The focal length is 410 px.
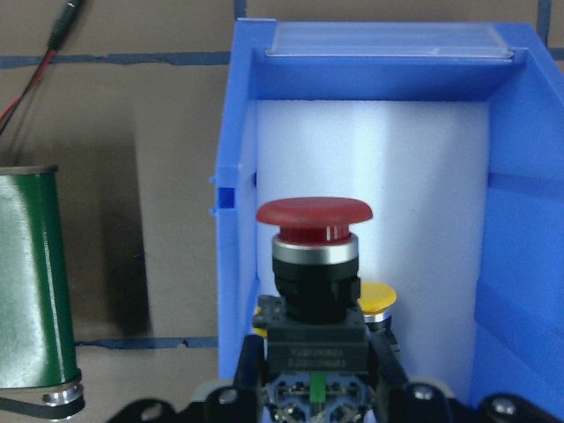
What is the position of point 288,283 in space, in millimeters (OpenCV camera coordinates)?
(2, 25, 145)

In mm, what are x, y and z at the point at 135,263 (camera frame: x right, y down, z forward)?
(-127, 45, 350)

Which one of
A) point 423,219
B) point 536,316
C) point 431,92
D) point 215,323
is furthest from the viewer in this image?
point 215,323

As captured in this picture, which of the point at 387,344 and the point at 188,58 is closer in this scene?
the point at 387,344

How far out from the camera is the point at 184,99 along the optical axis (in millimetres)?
330

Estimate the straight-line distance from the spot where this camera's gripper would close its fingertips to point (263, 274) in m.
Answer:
0.162

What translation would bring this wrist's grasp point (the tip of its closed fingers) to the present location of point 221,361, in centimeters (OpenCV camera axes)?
(-4.4, 2.1, 5.6)

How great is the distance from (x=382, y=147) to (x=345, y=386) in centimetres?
20.4

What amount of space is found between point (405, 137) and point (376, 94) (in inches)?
1.52

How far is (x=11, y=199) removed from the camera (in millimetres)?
271

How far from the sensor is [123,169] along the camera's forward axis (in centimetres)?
33.8

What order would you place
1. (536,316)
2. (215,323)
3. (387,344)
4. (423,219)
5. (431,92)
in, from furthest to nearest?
(215,323) → (423,219) → (431,92) → (536,316) → (387,344)

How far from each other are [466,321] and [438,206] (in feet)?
0.316

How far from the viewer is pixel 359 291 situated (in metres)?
0.150

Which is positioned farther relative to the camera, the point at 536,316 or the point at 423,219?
the point at 423,219

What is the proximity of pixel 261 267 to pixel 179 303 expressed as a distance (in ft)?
0.298

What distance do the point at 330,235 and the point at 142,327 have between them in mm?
274

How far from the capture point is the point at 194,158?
338 mm

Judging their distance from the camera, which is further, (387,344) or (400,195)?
(400,195)

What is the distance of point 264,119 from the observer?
0.303 m

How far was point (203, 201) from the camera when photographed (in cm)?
34.3

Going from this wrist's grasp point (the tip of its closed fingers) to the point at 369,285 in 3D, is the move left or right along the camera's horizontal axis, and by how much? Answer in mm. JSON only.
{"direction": "right", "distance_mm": 54}

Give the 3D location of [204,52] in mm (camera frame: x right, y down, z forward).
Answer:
(-63, -126, 325)

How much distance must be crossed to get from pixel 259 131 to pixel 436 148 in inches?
5.23

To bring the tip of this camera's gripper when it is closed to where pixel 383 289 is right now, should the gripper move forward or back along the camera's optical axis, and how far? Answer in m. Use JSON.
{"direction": "forward", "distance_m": 0.146}

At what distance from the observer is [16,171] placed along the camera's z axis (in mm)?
268

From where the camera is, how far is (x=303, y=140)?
305mm
